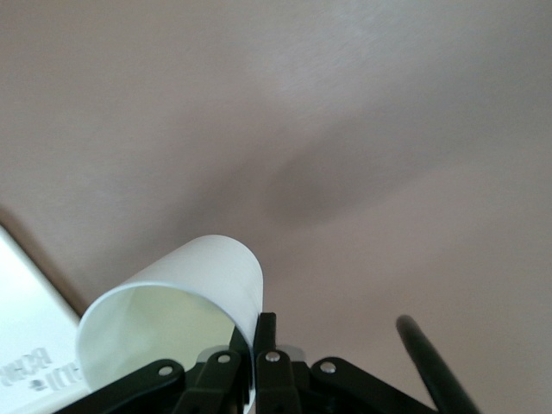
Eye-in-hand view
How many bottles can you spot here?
There are no bottles in view.
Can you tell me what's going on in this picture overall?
A black gripper with visible screws reaches in from the bottom, with a white cup tilted so its open end faces the camera. Behind it is a plain pale surface with soft shadows, and part of a white object with grey printing shows at the left edge.
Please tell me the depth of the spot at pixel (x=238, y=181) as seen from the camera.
Roughly 11.1 inches
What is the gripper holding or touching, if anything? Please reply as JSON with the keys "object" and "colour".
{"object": "cup", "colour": "white"}
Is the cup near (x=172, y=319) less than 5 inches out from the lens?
No
